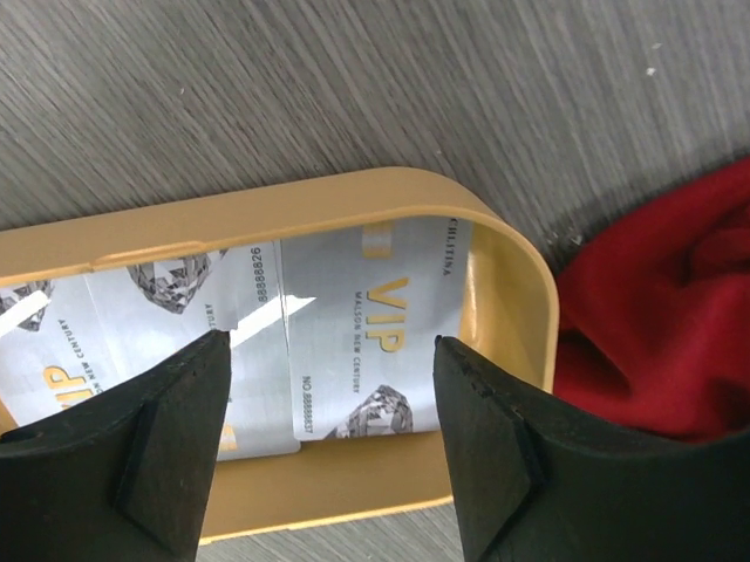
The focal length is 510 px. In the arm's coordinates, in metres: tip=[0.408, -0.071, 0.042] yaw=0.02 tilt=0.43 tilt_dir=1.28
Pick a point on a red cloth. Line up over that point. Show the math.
Red cloth: at (699, 286)
Where the gripper would land: (327, 330)
Offset right in the picture ~ 0.104 m
Offset up in the picture ~ 0.018 m
Picture right, in the arm's axes = (cos(yaw), sin(yaw)) = (cos(0.02), sin(0.02)) = (1.000, 0.020)
Picture up, in the arm's axes = (-sin(yaw), cos(yaw)) = (-0.020, 1.000)
Move = offset right * picture right + offset up * picture up = 0.104 * (1.000, 0.020) + 0.018 * (-0.020, 1.000) = (0.104, 0.020) m
Target = tip + move = (0.408, -0.071) + (0.104, 0.020) = (0.512, -0.051) m
Distance to move = sqrt(0.104**2 + 0.020**2) = 0.106 m
Lined up already (within 0.02 m)? 0.106 >= 0.02, so no
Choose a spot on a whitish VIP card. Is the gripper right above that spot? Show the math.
Whitish VIP card: at (381, 272)
Where the gripper would land: (327, 330)
Offset right in the picture ~ 0.016 m
Offset up in the picture ~ 0.020 m
Picture right, in the arm's axes = (cos(yaw), sin(yaw)) = (cos(0.02), sin(0.02)) = (1.000, 0.020)
Picture up, in the arm's axes = (-sin(yaw), cos(yaw)) = (-0.020, 1.000)
Move = offset right * picture right + offset up * picture up = 0.016 * (1.000, 0.020) + 0.020 * (-0.020, 1.000) = (0.016, 0.020) m
Target = tip + move = (0.408, -0.071) + (0.016, 0.020) = (0.424, -0.051) m
Distance to move = sqrt(0.016**2 + 0.020**2) = 0.026 m
Lined up (within 0.02 m)? 0.026 >= 0.02, so no
